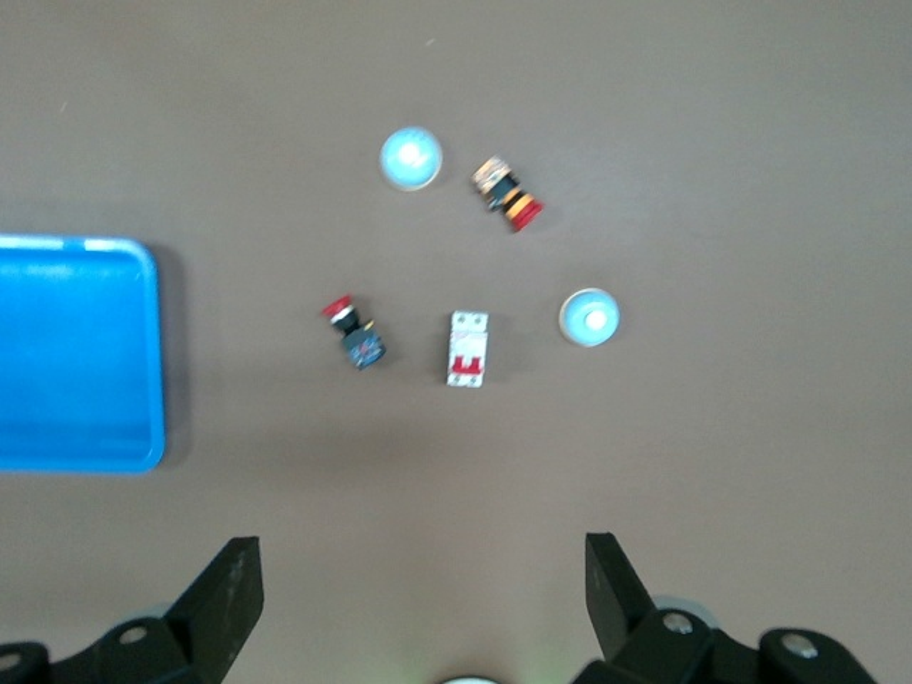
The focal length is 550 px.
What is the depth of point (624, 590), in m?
0.117
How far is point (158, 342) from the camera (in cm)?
60.0
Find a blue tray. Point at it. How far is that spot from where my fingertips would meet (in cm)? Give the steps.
Where the fingertips would meet: at (423, 544), depth ≈ 16.4 cm
Blue tray: at (80, 345), depth ≈ 62.8 cm
Ahead = object depth - fingertip depth = 62.8 - 16.4 = 46.4 cm
Right of the fingertips ≈ -42.5 cm
Down from the fingertips ≈ -5.8 cm
Distance = sqrt(ahead^2 + right^2 + down^2) = sqrt(46.4^2 + (-42.5)^2 + (-5.8)^2) = 63.2 cm
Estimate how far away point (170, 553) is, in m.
0.668
